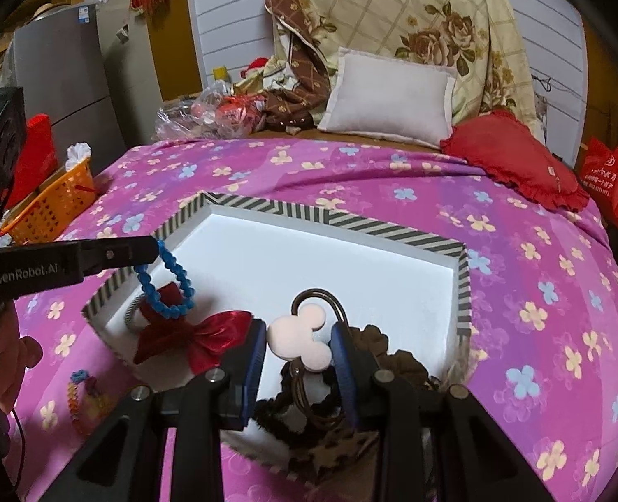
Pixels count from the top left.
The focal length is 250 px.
Need the closer of pixel (x=375, y=288) and pixel (x=476, y=147) to the camera.
A: pixel (x=476, y=147) B: pixel (x=375, y=288)

B

depth of pixel (x=401, y=408)
A: 37mm B: 59mm

B

Out of pixel (x=388, y=286) and pixel (x=153, y=382), which one is the farther away?
A: pixel (x=388, y=286) B: pixel (x=153, y=382)

A

how far away is pixel (x=422, y=253) from the camera in this shot
A: 459mm B: 241mm

B

What's the range from the camera to pixel (x=305, y=156)?
A: 464mm B: 2110mm C: 989mm

A

